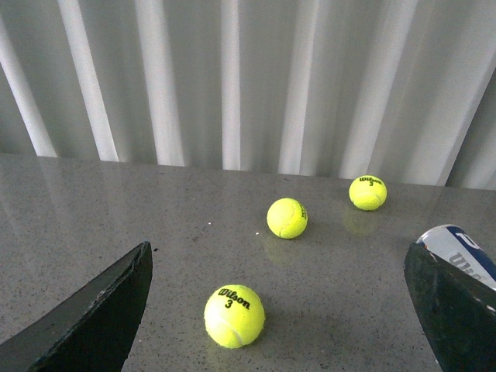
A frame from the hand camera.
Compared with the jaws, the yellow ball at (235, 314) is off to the left.
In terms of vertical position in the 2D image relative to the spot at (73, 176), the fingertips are further down.
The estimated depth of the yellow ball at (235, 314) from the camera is 13 inches.
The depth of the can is 14 inches.
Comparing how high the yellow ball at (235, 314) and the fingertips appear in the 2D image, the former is lower.
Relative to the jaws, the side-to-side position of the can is 9 inches to the right.
